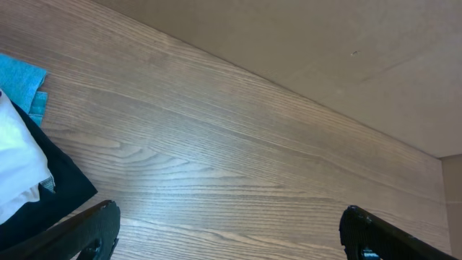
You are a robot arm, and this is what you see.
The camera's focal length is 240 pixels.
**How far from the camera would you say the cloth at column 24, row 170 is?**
28.0 cm

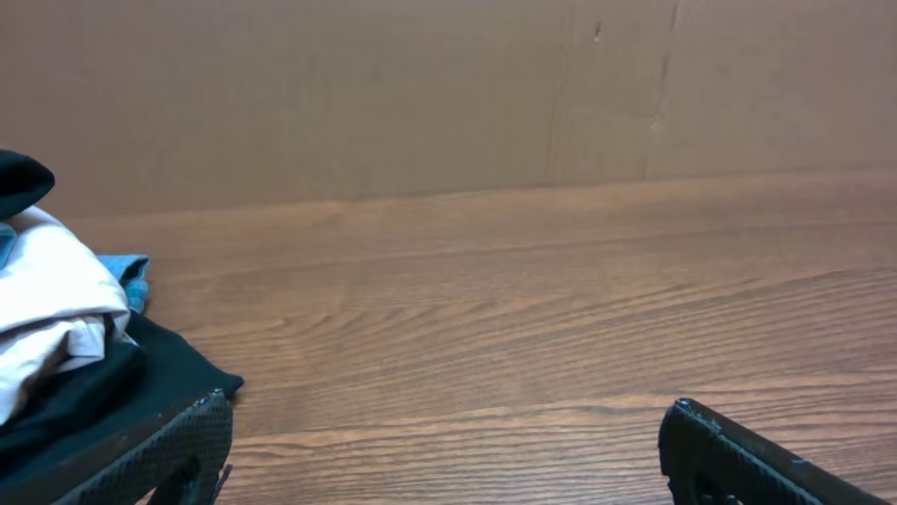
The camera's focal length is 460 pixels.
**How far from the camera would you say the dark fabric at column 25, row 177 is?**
29.5 cm

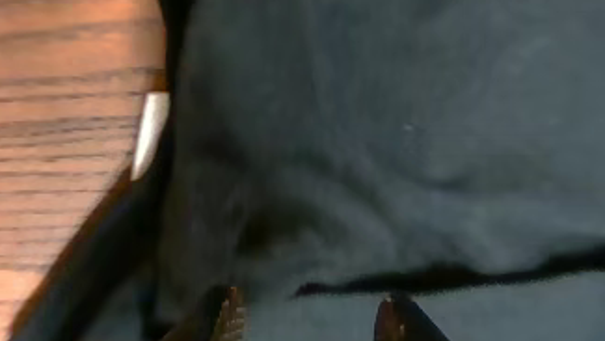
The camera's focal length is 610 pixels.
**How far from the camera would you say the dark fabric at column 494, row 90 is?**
16.2 cm

